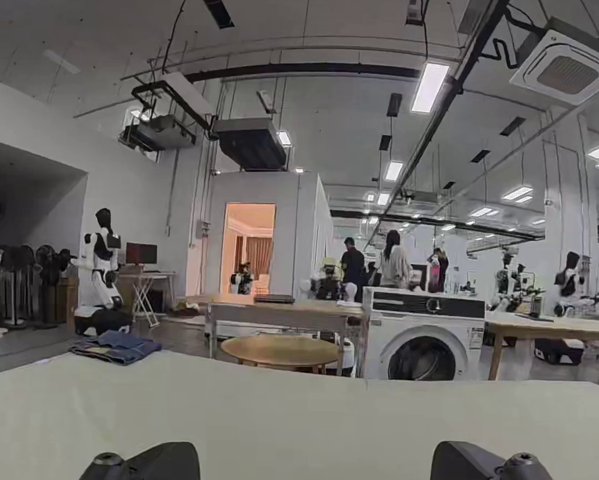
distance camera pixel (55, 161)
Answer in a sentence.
Relative to the camera, pixel (55, 161) sits at a depth of 3.56 meters.

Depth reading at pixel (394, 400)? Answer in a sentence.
The depth of pixel (394, 400) is 0.73 meters.

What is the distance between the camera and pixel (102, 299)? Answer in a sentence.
The z-distance from the camera to pixel (102, 299) is 3.17 meters.

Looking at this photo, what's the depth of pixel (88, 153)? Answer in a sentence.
The camera sees pixel (88, 153) at a depth of 4.17 meters.

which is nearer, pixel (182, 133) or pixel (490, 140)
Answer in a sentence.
Of pixel (182, 133) and pixel (490, 140), the camera is closer to pixel (182, 133).

